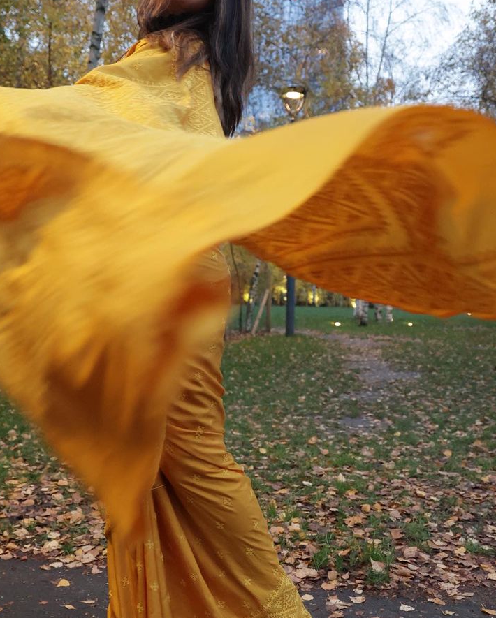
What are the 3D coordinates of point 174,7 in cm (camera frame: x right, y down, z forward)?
(-26, -109, 246)

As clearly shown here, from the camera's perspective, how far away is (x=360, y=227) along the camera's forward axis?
7.05 ft

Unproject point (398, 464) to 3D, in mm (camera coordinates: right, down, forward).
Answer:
(1484, 1535, 6767)

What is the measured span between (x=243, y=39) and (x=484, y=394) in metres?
9.73

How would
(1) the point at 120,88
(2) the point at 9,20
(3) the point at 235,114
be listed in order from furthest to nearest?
(2) the point at 9,20
(3) the point at 235,114
(1) the point at 120,88

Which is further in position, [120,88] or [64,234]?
[120,88]

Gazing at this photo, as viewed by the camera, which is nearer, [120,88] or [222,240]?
[222,240]

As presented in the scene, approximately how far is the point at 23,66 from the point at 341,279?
14598 millimetres

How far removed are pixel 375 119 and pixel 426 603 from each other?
309 cm

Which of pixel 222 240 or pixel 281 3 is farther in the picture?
pixel 281 3

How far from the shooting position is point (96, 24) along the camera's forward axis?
1023cm

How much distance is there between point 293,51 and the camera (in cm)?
2107

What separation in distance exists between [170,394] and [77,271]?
0.32 m

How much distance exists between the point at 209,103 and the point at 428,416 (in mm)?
7782

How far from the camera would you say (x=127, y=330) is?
1175mm

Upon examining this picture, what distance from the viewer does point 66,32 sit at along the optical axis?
15040mm

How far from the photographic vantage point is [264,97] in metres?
22.1

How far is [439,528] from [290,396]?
5771mm

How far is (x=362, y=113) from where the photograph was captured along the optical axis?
134 cm

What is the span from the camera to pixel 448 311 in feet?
7.15

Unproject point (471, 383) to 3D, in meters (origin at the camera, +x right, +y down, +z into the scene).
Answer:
(3.99, 1.33, 12.21)

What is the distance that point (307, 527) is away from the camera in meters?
4.80

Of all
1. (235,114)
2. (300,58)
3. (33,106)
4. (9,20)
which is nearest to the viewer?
(33,106)
